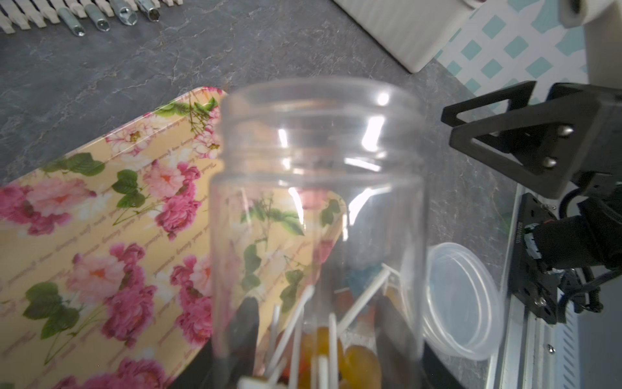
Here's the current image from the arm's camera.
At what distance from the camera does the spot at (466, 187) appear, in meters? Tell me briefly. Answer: Somewhere near 0.351 metres.
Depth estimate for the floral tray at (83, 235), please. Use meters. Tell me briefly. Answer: Estimated at 0.164 metres.
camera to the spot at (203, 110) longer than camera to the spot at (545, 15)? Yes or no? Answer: no
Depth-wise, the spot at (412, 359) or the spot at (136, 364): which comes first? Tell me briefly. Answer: Going with the spot at (412, 359).
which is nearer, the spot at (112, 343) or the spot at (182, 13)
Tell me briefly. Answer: The spot at (112, 343) is in front.
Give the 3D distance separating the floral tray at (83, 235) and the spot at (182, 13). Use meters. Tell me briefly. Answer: approx 0.285 metres
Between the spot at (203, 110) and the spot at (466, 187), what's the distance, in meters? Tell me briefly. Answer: approx 0.394 metres
